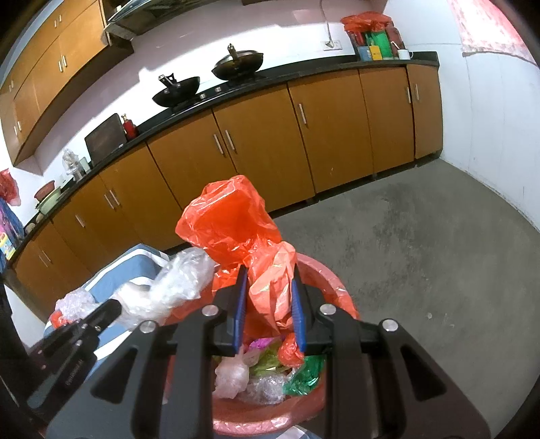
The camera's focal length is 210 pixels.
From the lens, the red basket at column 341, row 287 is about 23.7 cm away.
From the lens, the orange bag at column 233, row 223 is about 12.1 cm away.
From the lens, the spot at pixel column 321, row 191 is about 125.3 cm away.
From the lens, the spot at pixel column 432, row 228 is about 77.5 cm away.
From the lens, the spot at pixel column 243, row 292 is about 9.5 cm away.
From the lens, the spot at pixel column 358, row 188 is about 121.0 cm away.
